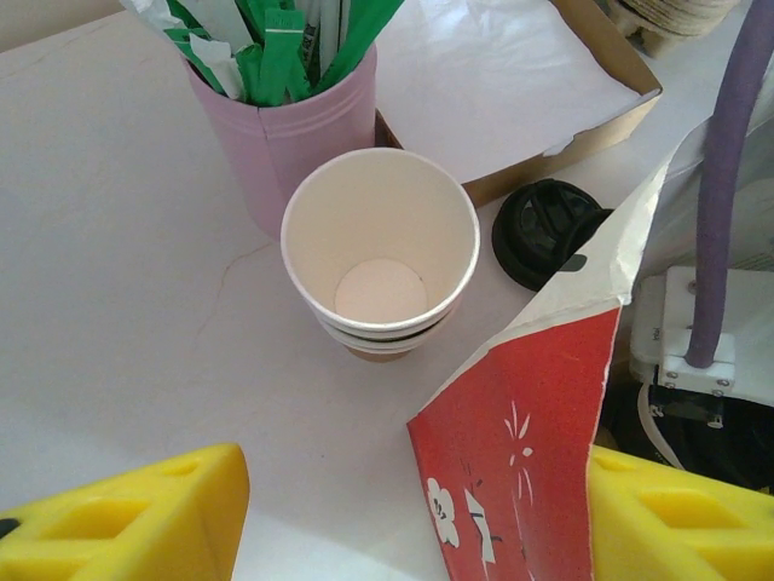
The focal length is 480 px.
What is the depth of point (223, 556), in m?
0.08
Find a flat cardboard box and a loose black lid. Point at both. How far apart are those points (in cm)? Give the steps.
Flat cardboard box: pixel (521, 85), depth ≈ 39.8 cm
Loose black lid: pixel (550, 230), depth ≈ 34.8 cm
Offset in the image plane ≈ 12.9 cm
Depth offset = 39.8 − 34.8 = 5.0 cm
Straight-line distance = √(offset in the image plane² + depth offset²) = √(12.9² + 5.0²) = 13.8 cm
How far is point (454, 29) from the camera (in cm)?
41.6
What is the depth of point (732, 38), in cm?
46.7
